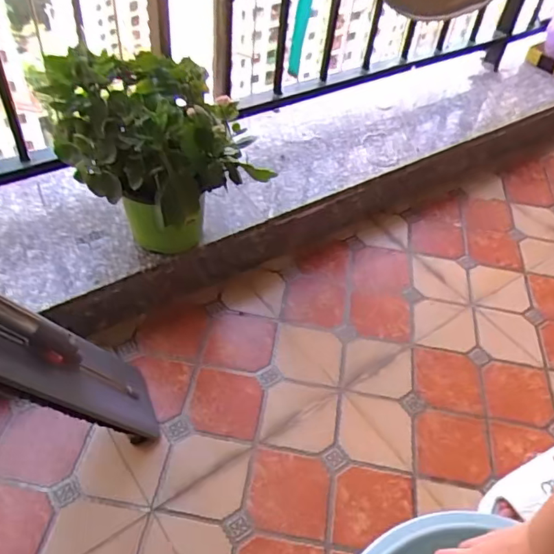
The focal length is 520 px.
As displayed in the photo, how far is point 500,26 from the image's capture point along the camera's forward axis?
1239 millimetres

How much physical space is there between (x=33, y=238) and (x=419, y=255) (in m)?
0.658

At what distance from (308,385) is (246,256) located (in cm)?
24.6

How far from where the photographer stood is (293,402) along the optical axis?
73.9 centimetres

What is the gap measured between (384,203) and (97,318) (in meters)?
0.591

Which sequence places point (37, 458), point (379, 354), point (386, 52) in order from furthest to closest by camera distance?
1. point (386, 52)
2. point (379, 354)
3. point (37, 458)

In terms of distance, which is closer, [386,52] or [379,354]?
[379,354]

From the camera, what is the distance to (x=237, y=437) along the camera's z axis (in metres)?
0.696

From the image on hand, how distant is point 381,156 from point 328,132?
0.413 feet

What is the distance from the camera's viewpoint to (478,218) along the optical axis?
3.436ft

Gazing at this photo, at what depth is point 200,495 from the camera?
640 mm

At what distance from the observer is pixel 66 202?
85.1cm

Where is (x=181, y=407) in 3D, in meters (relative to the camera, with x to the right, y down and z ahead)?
(-0.132, 0.180, 0.719)

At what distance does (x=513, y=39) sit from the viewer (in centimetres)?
131.1

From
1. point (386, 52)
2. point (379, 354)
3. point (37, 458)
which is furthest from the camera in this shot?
point (386, 52)

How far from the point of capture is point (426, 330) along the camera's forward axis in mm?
847

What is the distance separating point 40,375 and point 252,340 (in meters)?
0.340

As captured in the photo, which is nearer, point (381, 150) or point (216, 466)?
point (216, 466)

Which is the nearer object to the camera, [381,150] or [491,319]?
[491,319]

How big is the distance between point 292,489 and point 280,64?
0.674 metres

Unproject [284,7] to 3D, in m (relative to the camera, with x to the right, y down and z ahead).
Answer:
(0.011, -0.359, 0.696)

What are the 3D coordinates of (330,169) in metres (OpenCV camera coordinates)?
(0.099, -0.201, 0.975)

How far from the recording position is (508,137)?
1180 mm
